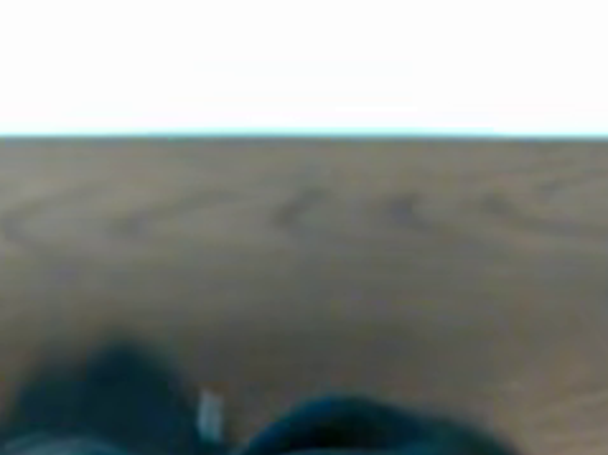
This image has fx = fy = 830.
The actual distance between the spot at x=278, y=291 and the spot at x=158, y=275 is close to 9.9 centimeters.
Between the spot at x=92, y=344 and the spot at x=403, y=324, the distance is 24.3 centimeters.
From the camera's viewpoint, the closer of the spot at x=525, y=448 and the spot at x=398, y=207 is the spot at x=525, y=448.
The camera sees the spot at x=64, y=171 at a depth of 73.0 centimeters.
